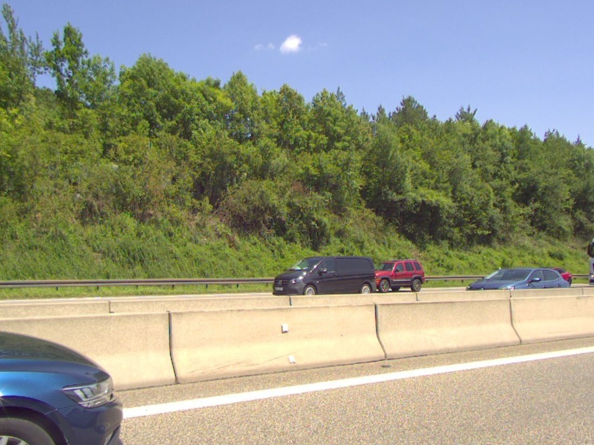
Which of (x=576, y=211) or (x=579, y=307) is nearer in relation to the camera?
(x=579, y=307)

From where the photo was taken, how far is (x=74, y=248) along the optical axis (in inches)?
1197

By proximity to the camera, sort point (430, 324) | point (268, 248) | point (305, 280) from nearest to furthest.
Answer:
point (430, 324) < point (305, 280) < point (268, 248)

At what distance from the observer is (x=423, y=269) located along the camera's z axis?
32486 millimetres

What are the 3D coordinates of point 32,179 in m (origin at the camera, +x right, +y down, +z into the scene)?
(-16.08, -2.58, 30.86)

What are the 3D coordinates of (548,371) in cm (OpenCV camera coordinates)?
(340, 197, 767)

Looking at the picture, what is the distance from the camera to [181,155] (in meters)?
41.4

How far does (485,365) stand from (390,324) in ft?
4.92

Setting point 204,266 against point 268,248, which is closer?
point 204,266

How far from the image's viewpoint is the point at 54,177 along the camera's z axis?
33.3 meters

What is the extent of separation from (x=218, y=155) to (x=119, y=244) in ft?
37.8

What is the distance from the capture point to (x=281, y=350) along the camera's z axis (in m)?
7.15

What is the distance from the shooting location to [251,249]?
126 ft

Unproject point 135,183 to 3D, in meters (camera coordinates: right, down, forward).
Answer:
(-11.00, -2.61, 35.46)

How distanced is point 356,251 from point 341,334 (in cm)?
3657

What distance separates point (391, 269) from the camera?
31202 millimetres

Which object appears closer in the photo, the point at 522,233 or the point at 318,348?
the point at 318,348

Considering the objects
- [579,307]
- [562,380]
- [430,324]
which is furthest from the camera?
[579,307]

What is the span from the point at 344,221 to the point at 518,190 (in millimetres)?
32210

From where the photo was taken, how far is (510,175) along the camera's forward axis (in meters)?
61.5

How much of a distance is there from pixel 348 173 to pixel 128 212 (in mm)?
19970

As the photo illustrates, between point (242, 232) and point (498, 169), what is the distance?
33.4 meters

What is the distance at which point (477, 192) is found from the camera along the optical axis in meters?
54.9
